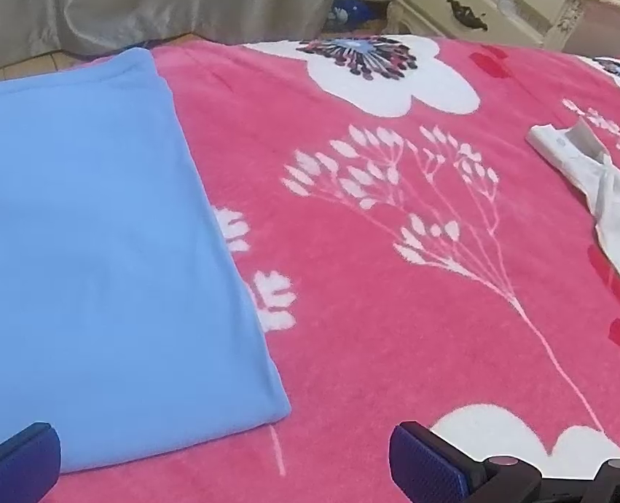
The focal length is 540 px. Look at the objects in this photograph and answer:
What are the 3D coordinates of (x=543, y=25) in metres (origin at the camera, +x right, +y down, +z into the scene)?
(0.566, -0.534, 1.128)

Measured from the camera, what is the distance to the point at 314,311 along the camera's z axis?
1.035 feet

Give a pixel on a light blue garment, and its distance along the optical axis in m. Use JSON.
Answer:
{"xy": [33, 264], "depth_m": 0.264}

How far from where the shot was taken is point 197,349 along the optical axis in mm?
268

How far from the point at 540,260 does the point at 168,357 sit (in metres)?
0.305

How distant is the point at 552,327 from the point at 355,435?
0.622 feet

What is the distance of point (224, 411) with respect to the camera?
257 mm

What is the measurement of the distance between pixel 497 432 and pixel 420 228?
5.99 inches

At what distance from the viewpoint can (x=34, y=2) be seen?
1051 mm

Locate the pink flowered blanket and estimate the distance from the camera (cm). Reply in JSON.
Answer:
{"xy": [414, 295], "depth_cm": 34.6}

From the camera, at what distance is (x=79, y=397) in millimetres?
237

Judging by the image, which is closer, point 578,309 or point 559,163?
point 578,309

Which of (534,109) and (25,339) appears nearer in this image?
(25,339)

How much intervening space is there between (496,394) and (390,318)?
84 mm

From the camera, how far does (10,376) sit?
23.0cm

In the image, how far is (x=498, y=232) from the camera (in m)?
0.416

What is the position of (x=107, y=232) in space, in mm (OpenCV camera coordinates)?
(-111, -12, 287)

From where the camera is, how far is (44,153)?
305mm
